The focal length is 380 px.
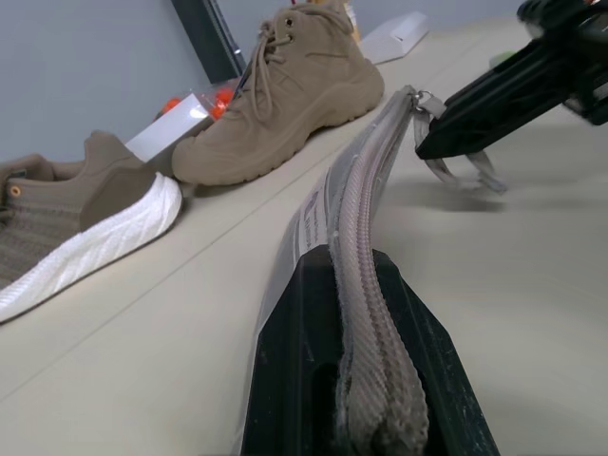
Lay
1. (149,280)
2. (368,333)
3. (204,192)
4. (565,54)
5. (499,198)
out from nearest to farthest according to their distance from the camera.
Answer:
(368,333) → (565,54) → (499,198) → (149,280) → (204,192)

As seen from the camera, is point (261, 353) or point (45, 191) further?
point (45, 191)

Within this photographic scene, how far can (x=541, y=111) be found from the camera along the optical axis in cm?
16.6

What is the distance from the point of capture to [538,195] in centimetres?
20.1

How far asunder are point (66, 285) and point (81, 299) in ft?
0.138

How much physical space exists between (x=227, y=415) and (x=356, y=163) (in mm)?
123

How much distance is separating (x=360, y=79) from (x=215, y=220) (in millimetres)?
227

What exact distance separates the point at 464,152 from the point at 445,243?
48mm

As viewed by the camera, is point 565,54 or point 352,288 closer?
point 352,288

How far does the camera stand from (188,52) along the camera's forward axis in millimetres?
904

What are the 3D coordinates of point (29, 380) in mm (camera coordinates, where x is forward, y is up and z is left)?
(244, -98, 176)

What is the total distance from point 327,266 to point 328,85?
14.41 inches

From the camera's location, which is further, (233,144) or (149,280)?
(233,144)

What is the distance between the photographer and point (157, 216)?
35.6 centimetres

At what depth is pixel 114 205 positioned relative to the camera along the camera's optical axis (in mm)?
345

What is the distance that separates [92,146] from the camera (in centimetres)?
33.9

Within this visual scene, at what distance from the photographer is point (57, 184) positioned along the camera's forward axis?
0.325 meters

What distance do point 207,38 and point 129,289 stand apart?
760 mm

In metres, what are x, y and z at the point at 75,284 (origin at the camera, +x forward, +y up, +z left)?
(0.349, -0.051, 0.210)

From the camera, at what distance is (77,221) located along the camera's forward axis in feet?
1.097

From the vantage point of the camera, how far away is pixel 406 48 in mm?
603

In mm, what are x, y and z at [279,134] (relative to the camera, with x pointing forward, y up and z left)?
(391, 100, 22)

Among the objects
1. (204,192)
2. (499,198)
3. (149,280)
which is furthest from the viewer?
(204,192)
